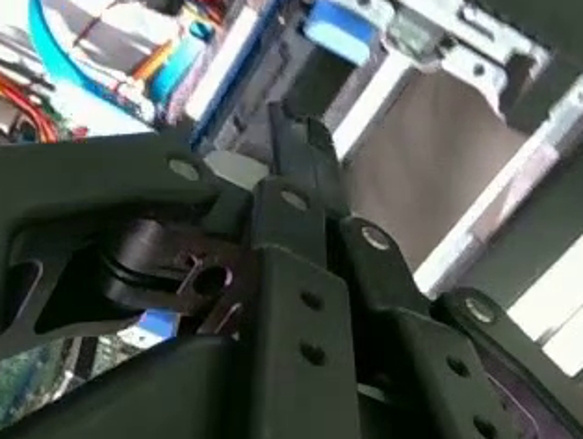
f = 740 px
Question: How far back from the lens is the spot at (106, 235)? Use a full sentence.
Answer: In this image, the depth of the spot at (106, 235) is roughly 10.4 centimeters.

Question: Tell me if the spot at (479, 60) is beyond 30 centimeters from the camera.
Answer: no

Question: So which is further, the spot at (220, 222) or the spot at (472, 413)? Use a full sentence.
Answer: When the spot at (220, 222) and the spot at (472, 413) are compared by camera distance, the farther is the spot at (220, 222).

